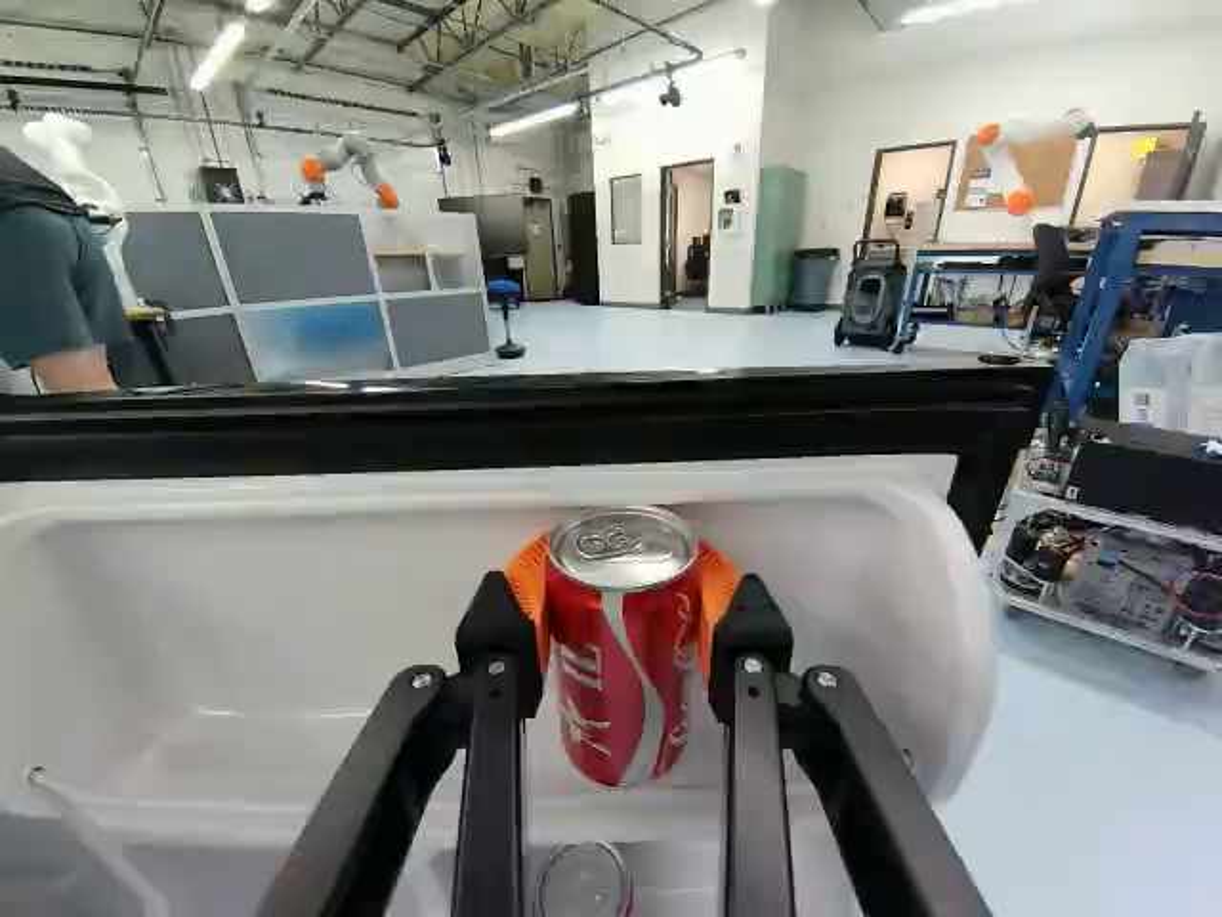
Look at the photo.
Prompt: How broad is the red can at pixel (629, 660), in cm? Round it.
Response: roughly 5 centimeters

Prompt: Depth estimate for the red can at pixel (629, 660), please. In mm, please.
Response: That's 143 millimeters.

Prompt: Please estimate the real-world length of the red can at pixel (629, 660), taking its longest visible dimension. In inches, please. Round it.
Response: I'd say 4 inches.

